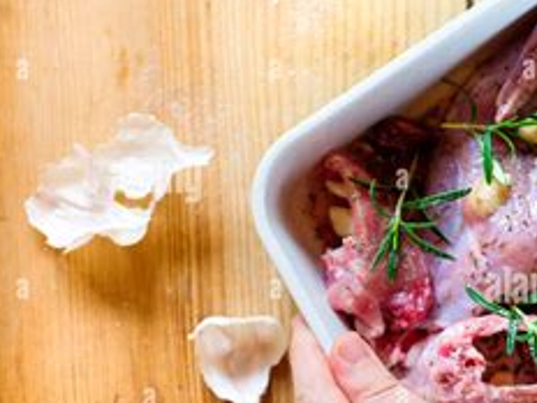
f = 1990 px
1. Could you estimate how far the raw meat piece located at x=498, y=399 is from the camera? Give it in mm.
about 884 mm
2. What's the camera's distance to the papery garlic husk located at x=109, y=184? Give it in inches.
about 37.3 in
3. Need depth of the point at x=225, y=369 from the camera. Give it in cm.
about 95.1 cm
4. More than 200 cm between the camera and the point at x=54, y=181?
no
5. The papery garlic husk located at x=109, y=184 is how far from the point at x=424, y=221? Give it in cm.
about 15.9 cm
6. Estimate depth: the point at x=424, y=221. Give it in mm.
about 905 mm
